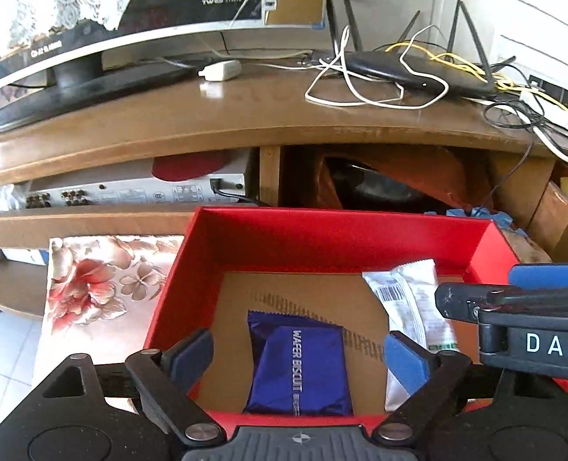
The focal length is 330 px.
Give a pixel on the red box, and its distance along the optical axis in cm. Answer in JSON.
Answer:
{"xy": [483, 244], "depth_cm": 28.1}

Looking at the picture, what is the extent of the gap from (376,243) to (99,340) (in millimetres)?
268

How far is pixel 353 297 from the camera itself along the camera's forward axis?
0.950 ft

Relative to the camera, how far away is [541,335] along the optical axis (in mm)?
57

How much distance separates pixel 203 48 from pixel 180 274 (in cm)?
56.9

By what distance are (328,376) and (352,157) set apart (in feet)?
0.88

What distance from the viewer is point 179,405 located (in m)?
0.07

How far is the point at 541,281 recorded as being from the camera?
0.14m

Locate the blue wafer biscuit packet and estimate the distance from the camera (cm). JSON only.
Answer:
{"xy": [299, 360], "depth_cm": 22.4}

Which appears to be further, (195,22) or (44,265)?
(44,265)

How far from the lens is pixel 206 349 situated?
4.89 inches

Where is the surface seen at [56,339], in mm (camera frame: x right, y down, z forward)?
(-215, 96, 240)

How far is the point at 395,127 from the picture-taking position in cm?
28.5

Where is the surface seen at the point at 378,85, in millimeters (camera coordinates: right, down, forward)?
(123, -198, 399)

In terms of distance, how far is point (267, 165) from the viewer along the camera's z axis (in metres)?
0.33

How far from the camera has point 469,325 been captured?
0.26m

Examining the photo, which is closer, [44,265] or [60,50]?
[60,50]

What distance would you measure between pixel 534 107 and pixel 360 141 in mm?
346

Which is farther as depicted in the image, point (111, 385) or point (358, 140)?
point (358, 140)
